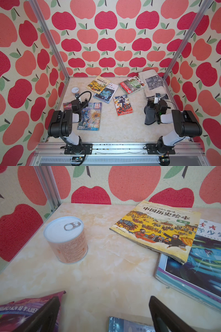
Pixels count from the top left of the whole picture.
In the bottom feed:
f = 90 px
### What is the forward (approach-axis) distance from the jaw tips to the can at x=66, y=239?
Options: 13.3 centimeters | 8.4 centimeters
8.4 centimeters

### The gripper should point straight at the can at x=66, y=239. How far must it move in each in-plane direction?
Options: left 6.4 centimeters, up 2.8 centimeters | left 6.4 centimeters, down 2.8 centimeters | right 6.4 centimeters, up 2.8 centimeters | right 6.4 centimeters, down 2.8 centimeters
left 6.4 centimeters, up 2.8 centimeters

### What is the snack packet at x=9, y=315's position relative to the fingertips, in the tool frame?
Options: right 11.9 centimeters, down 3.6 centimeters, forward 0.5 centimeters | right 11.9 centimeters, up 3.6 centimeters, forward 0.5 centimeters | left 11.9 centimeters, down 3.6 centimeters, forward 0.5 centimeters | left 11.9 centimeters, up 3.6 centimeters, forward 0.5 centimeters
left 11.9 centimeters, down 3.6 centimeters, forward 0.5 centimeters

